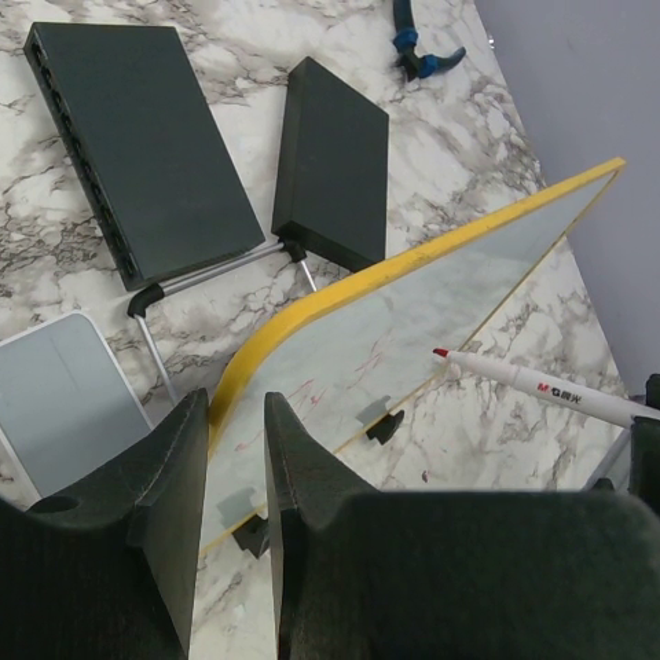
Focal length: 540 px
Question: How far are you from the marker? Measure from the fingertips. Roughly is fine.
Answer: Approx. 14 cm.

